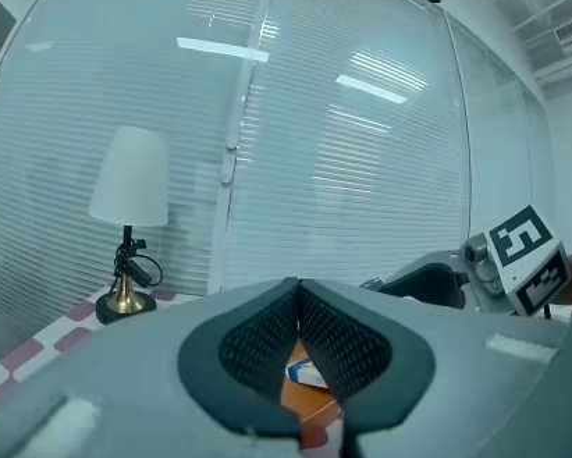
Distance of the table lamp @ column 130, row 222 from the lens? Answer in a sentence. Looking through the camera, the table lamp @ column 130, row 222 is about 12.6in away.
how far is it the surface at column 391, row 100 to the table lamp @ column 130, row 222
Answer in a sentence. The table lamp @ column 130, row 222 lies at a distance from the surface at column 391, row 100 of about 35.0in.
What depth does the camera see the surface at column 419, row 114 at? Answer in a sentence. The surface at column 419, row 114 is at a depth of 26.9in.
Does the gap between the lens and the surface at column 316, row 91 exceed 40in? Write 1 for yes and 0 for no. 0
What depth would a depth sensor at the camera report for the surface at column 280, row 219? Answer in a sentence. From the viewpoint of this photo, the surface at column 280, row 219 is 23.8in away.
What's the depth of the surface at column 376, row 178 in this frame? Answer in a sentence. From where the picture was taken, the surface at column 376, row 178 is about 26.2in away.
